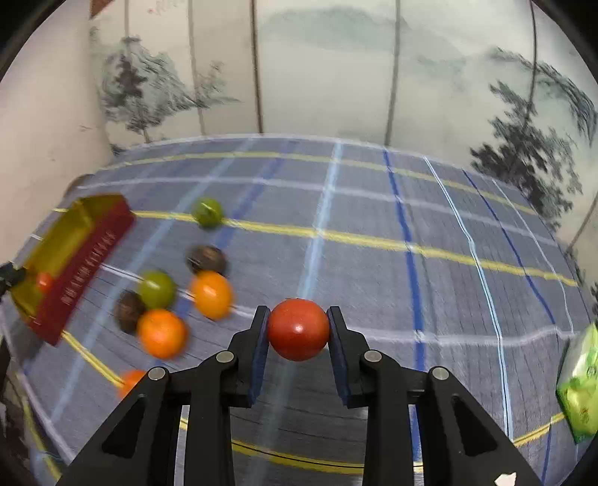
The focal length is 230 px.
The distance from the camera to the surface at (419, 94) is 0.558 meters.
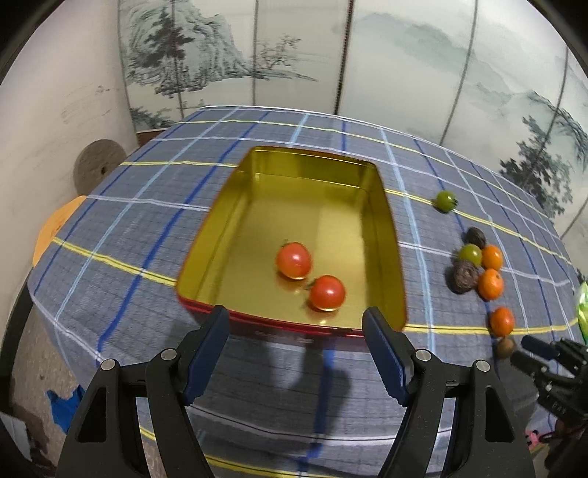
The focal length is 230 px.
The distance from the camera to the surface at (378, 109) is 0.766 meters.
